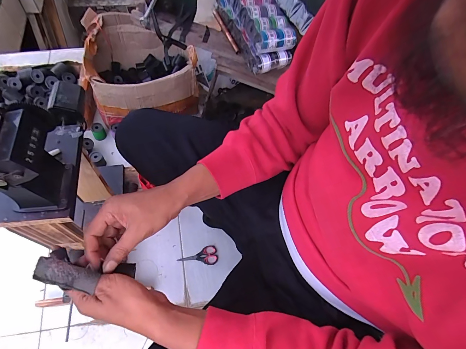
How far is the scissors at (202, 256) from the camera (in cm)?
79.4
